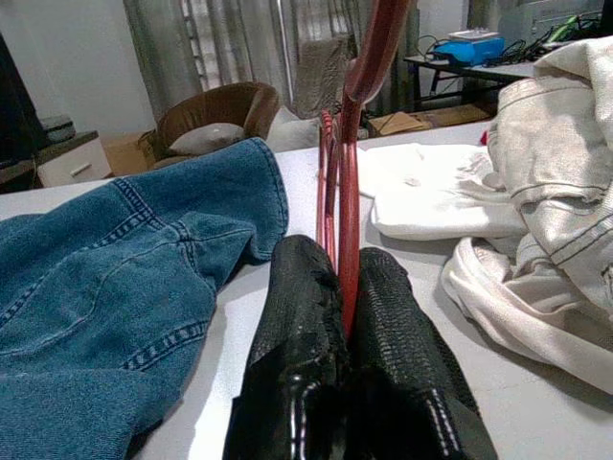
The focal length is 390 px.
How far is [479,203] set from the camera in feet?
1.035

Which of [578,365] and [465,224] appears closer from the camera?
[578,365]

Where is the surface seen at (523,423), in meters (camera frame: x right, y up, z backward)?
(0.102, -0.091, -0.180)

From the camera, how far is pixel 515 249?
0.882 feet

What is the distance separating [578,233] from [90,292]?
28.6cm

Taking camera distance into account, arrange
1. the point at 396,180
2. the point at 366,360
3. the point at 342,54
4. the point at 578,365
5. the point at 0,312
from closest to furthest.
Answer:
the point at 366,360
the point at 578,365
the point at 0,312
the point at 396,180
the point at 342,54

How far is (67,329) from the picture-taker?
24.6 cm

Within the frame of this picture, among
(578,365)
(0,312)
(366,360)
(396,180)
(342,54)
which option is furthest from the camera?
(342,54)

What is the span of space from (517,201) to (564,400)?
0.117m

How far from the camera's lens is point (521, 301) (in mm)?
211

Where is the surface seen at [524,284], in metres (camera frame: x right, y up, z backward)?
(0.126, -0.033, -0.222)

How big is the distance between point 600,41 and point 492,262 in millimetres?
159

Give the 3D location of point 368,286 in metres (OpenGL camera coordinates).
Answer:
(0.012, -0.011, -0.073)

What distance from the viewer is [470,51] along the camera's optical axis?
1318 mm

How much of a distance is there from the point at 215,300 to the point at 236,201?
0.091 metres

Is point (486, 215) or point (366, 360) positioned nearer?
point (366, 360)

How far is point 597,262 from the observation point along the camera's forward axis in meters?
0.173

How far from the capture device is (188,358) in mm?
227

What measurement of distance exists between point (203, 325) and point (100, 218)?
0.135 m

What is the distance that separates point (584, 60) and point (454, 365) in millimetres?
296

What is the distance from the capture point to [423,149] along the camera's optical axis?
20.54 inches

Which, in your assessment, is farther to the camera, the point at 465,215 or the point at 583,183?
the point at 465,215

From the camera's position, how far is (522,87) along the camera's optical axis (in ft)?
1.077
